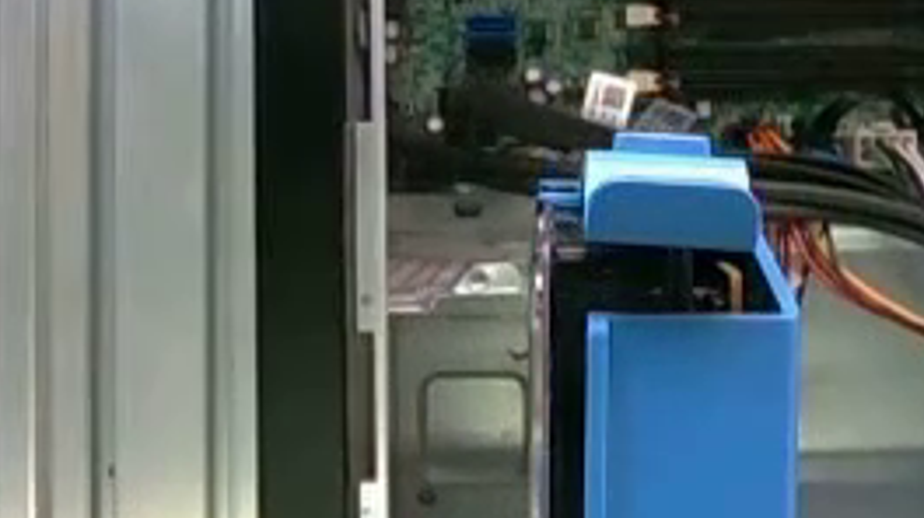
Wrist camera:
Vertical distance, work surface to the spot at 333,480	17.2 cm
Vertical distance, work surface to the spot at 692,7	2.0 cm
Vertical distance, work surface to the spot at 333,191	17.2 cm
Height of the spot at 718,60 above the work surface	1.9 cm
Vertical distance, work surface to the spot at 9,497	0.0 cm
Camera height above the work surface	46.0 cm
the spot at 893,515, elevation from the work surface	0.0 cm
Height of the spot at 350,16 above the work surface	16.6 cm
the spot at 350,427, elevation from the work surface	17.0 cm
